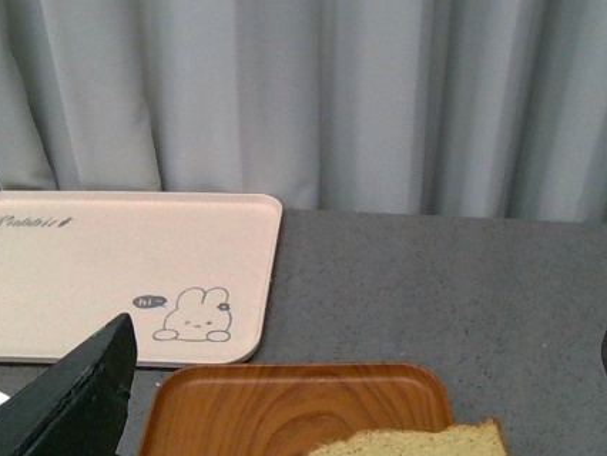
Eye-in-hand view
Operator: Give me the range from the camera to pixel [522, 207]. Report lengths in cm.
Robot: 70.0
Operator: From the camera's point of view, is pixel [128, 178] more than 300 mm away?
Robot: yep
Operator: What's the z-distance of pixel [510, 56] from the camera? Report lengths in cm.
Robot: 57.9
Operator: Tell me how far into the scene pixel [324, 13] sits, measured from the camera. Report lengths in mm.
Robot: 575
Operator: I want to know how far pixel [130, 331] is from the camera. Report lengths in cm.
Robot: 9.9
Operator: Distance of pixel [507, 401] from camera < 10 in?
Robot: nope
